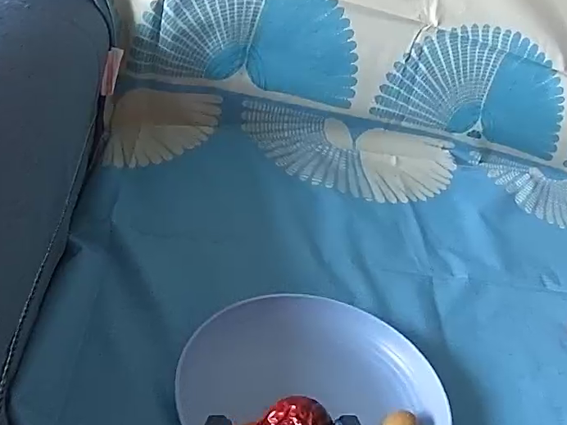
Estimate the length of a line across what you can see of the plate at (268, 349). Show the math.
Real size ≈ 19.8 cm
Opposite edges: (177, 365), (439, 379)
Apparent size = √((439 - 177)² + (379 - 365)²) = 262 px
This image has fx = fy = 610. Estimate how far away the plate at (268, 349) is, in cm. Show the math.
Depth = focal length · real size / apparent size = 610 · 19.8 / 262 = 46.1 cm
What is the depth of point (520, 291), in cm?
59.8
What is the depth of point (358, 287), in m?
0.557
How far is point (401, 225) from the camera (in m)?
0.640
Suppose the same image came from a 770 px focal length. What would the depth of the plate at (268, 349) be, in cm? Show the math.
Depth = focal length · real size / apparent size = 770 · 19.8 / 262 = 58.2 cm
